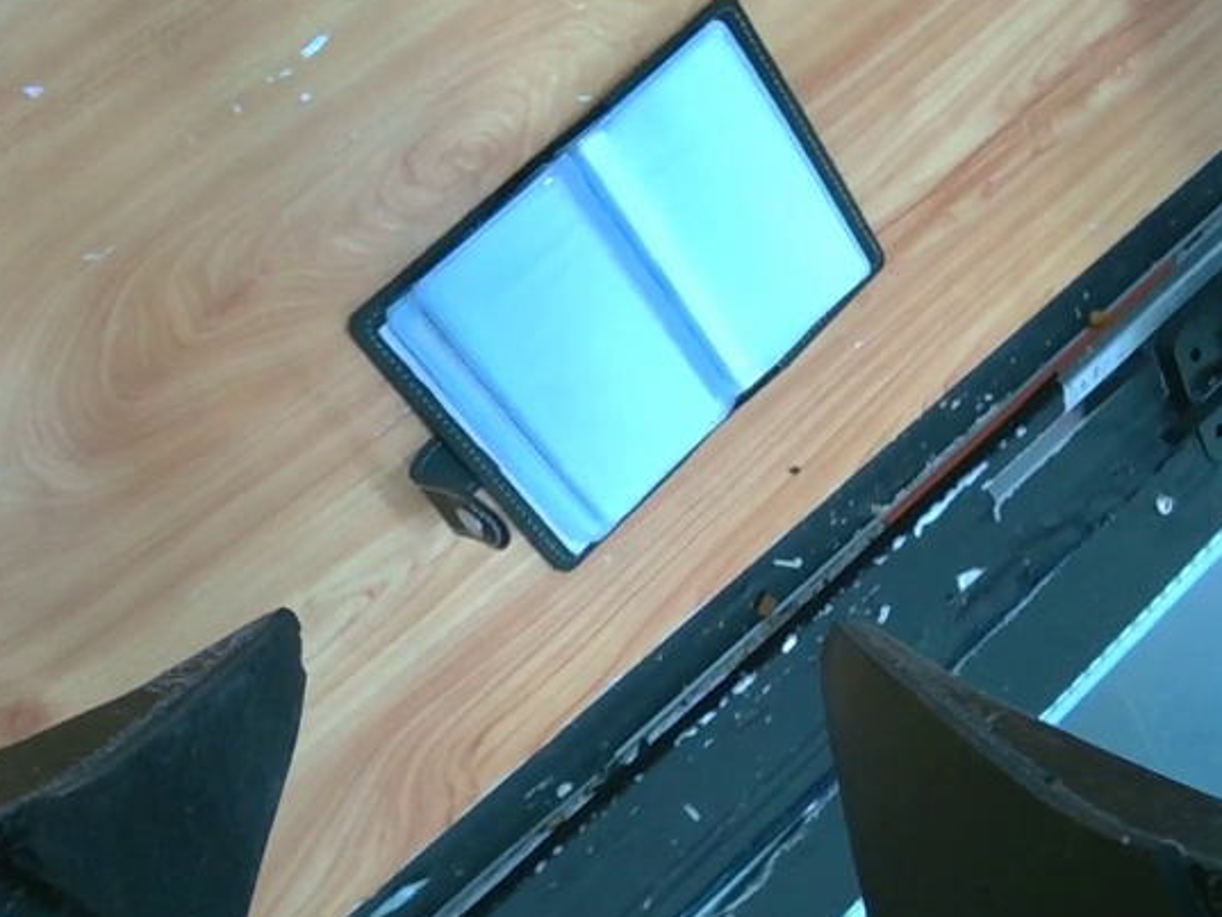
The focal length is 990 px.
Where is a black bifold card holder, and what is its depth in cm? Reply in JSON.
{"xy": [636, 283], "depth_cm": 29.8}
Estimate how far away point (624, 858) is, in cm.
35.3
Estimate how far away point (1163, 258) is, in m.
0.403
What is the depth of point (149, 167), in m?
0.250
